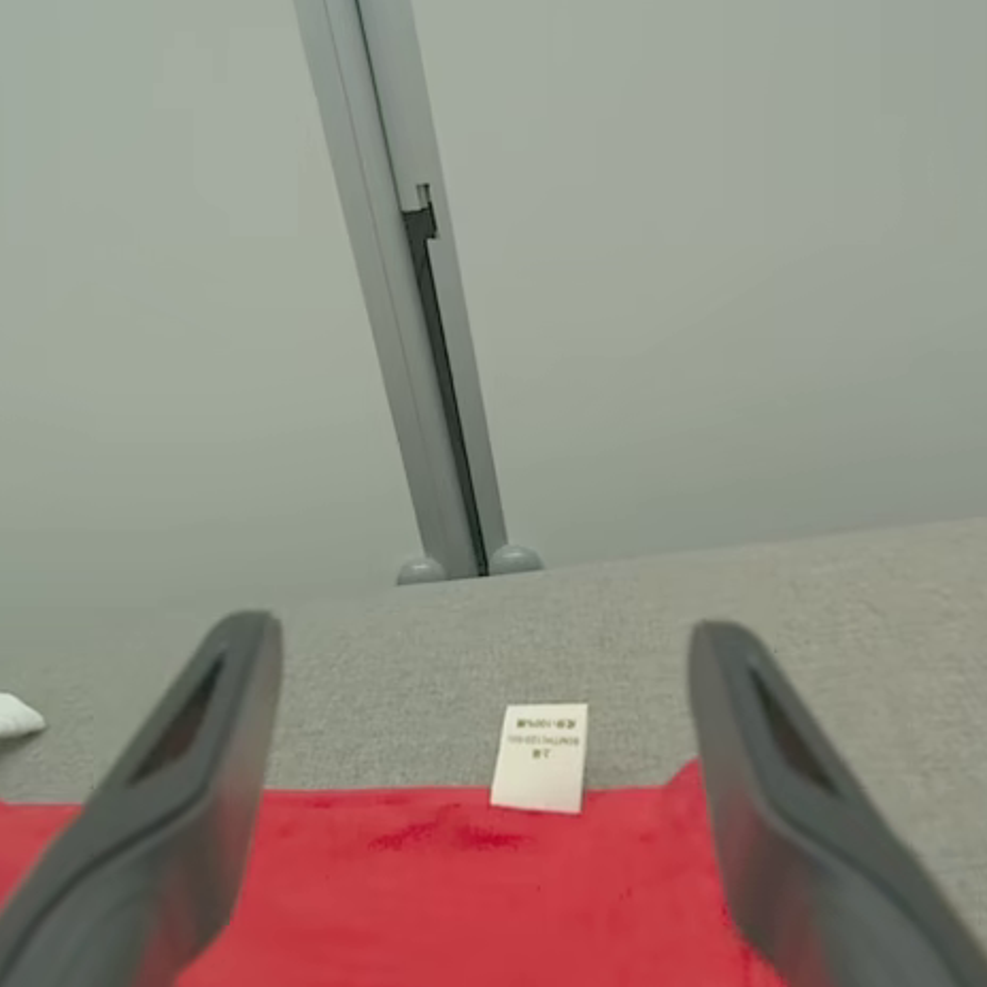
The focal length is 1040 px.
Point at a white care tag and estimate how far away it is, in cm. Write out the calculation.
Pixel: (545, 726)
Edges: (535, 808), (545, 704)
Span in the image = √((545 − 535)² + (808 − 704)²) = 104 px
Real span ≈ 3.0 cm
Distance from the camera = focal length × real span ÷ span in the image = 1040 × 3.0 ÷ 104 = 30.0 cm
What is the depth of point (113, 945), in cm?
7.0
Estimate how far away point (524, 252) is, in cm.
66.7
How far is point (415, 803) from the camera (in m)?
0.299
